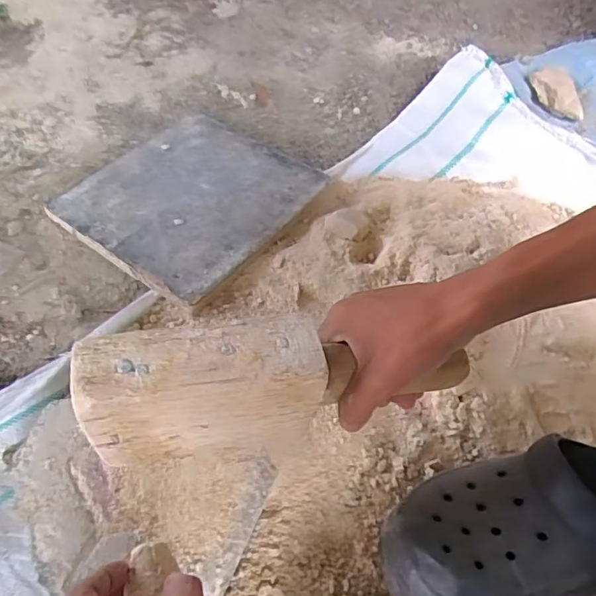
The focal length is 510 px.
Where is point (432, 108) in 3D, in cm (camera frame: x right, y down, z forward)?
(18.7, -26.3, 71.2)

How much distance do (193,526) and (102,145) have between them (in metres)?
0.498

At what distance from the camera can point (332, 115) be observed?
73.3 cm

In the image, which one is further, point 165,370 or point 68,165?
point 68,165

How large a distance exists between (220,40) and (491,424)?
67.3 centimetres

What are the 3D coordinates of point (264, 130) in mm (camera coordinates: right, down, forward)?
(-47, -234, 721)

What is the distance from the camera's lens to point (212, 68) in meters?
0.767

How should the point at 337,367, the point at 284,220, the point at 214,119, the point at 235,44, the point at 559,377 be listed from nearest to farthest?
1. the point at 337,367
2. the point at 559,377
3. the point at 284,220
4. the point at 214,119
5. the point at 235,44

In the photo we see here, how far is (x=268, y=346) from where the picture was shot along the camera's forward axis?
11.99 inches

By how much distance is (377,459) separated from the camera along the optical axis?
1.507 ft

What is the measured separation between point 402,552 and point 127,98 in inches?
25.94

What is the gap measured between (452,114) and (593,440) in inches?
17.76

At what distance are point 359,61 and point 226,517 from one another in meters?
0.697

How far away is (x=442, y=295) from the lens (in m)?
0.329

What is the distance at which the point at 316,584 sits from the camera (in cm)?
41.3

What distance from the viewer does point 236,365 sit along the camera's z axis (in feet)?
0.963

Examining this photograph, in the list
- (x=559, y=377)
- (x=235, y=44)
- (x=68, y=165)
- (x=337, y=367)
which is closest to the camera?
(x=337, y=367)

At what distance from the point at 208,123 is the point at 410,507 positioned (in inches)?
21.03

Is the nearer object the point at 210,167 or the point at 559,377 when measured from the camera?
the point at 559,377

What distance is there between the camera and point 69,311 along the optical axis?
0.537 metres

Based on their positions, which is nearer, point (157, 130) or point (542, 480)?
point (542, 480)

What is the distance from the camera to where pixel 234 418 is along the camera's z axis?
325 millimetres

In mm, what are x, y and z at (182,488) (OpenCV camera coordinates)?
(-90, 148, 400)
